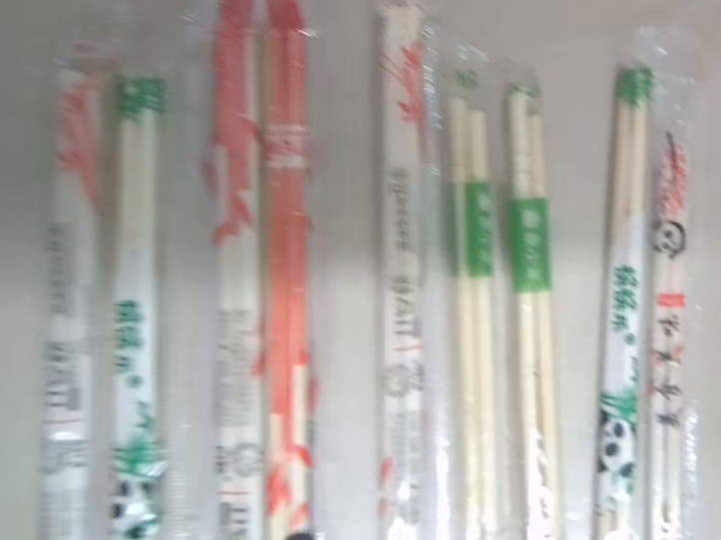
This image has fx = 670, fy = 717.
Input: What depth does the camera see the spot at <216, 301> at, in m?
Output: Its depth is about 0.208 meters.
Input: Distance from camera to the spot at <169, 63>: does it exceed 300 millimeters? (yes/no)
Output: no
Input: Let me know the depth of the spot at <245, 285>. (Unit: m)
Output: About 0.205 meters from the camera.
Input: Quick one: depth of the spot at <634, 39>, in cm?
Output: About 19.1 centimeters.
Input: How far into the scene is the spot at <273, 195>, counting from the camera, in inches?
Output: It's 8.0 inches away.
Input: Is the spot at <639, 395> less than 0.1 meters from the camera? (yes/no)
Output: no
